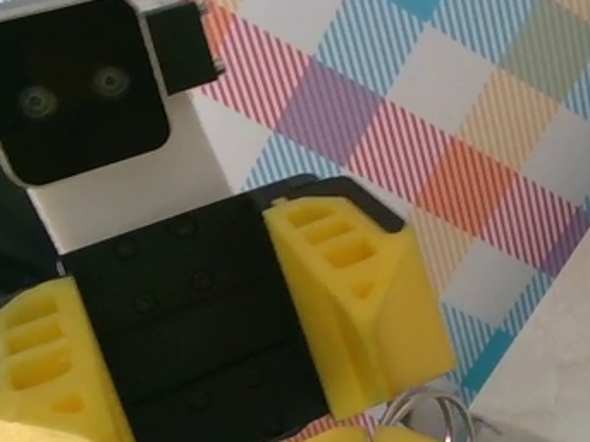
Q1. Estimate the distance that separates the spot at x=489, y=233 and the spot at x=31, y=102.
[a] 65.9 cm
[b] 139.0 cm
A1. a

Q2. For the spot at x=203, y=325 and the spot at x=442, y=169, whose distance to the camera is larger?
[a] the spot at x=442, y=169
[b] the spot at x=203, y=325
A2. a

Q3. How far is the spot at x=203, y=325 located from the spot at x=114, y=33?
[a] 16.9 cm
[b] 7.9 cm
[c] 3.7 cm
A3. b

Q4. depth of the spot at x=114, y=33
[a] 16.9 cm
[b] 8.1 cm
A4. a

